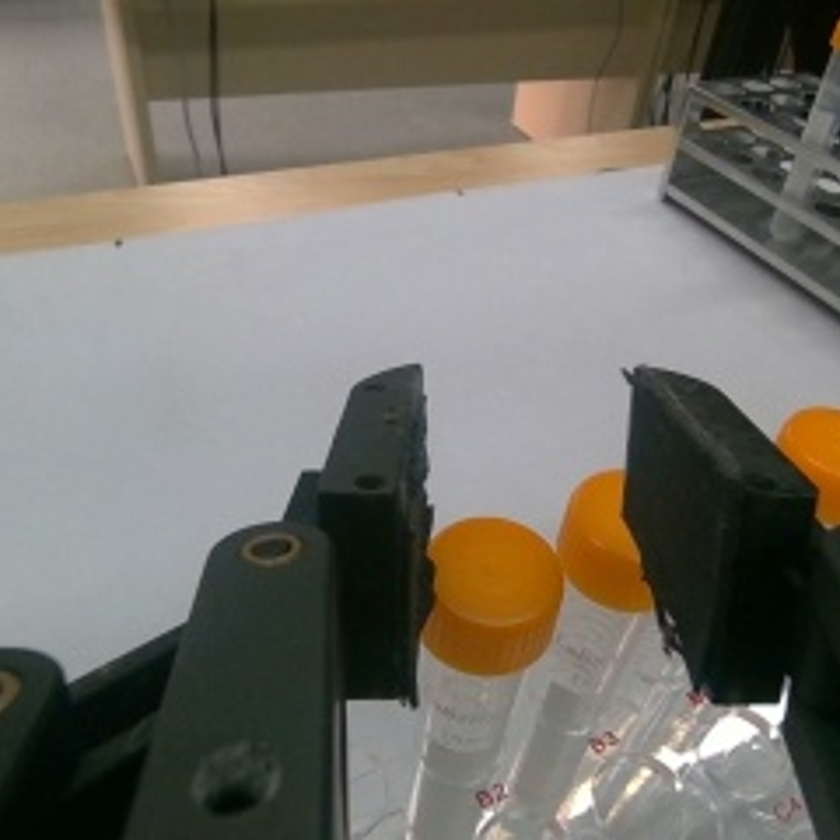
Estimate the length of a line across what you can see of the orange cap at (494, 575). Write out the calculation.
Actual size ~ 2.1 cm
Edges: (490, 674), (497, 520)
Size in pixels = sqrt((497 - 490)**2 + (674 - 520)**2) = 154 px
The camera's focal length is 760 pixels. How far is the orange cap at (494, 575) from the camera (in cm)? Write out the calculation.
Distance from the camera = focal length * actual size / size in pixels = 760 * 2.1 / 154 = 10.4 cm
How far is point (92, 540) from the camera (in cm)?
25.1
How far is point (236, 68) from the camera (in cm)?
145.9
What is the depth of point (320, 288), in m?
0.378
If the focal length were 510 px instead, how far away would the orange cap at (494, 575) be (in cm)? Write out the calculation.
Distance from the camera = focal length * actual size / size in pixels = 510 * 2.1 / 154 = 7.0 cm
